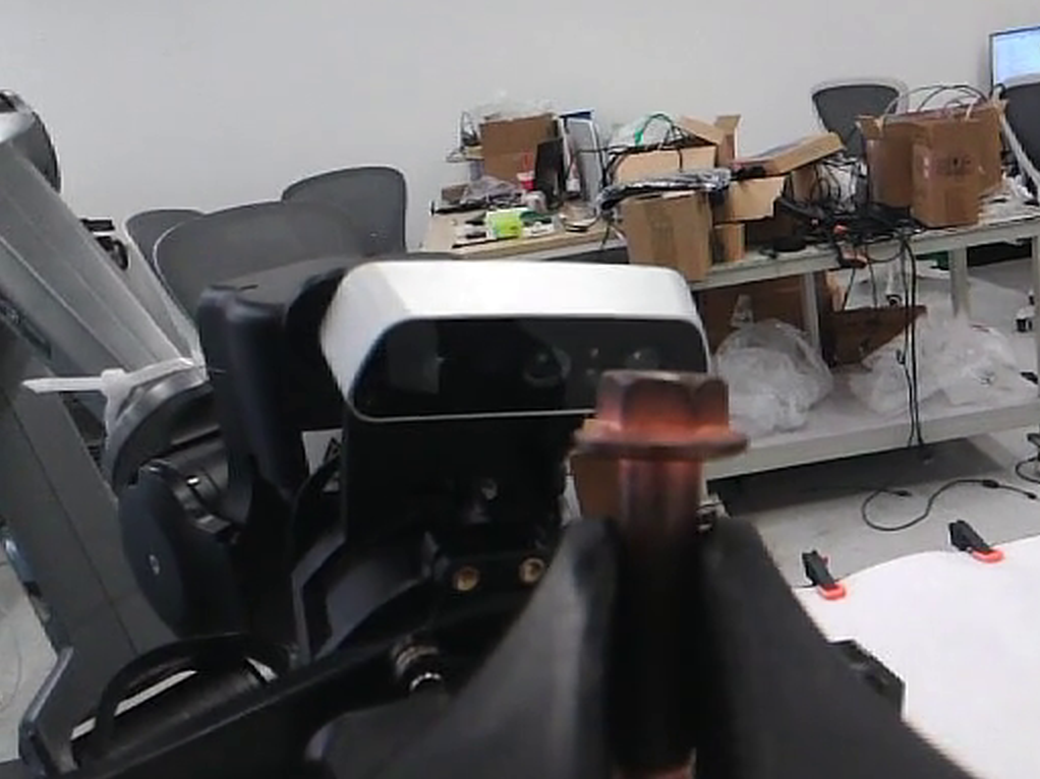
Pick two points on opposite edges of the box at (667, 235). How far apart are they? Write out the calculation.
Real size: about 21.8 cm
Opposite edges: (625, 235), (709, 235)
Apparent size = 709 - 625 = 84 px
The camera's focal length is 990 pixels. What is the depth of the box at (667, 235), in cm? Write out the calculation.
Depth = focal length * real size / apparent size = 990 * 21.8 / 84 = 256.9 cm
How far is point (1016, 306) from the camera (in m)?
4.065
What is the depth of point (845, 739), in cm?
7.4
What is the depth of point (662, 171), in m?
3.144
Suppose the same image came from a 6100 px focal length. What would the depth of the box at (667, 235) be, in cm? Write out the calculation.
Depth = focal length * real size / apparent size = 6100 * 21.8 / 84 = 1583.1 cm
